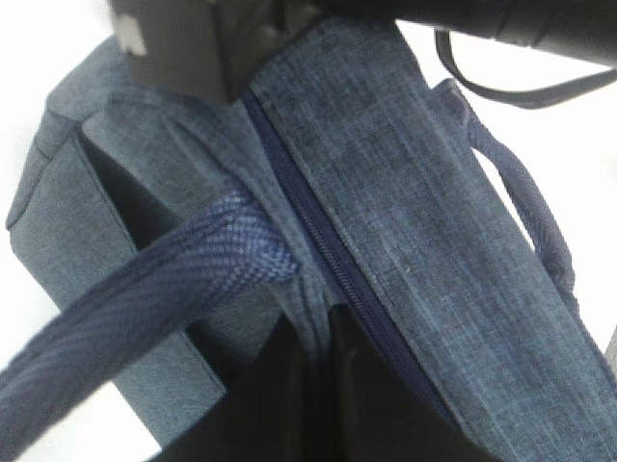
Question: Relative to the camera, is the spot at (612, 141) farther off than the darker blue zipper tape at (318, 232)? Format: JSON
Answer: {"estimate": true}

